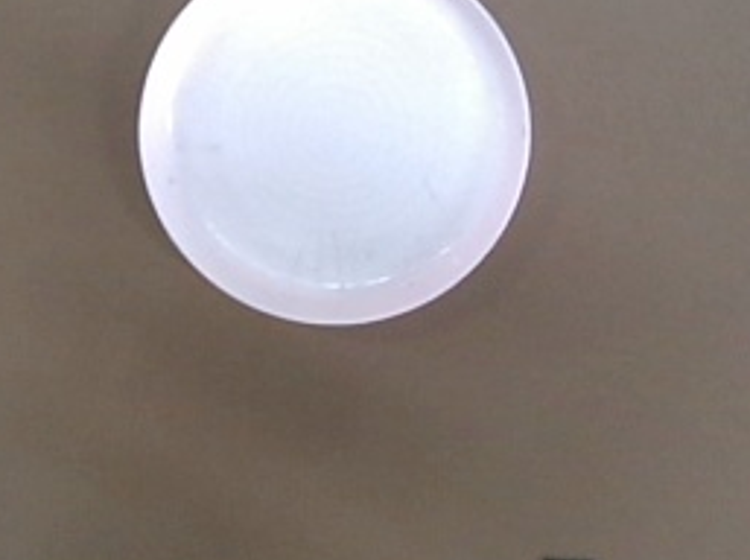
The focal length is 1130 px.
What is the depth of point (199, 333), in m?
0.579
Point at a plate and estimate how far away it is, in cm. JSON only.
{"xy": [334, 126], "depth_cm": 55.0}
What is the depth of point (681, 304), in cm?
56.0
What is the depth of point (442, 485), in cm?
58.7
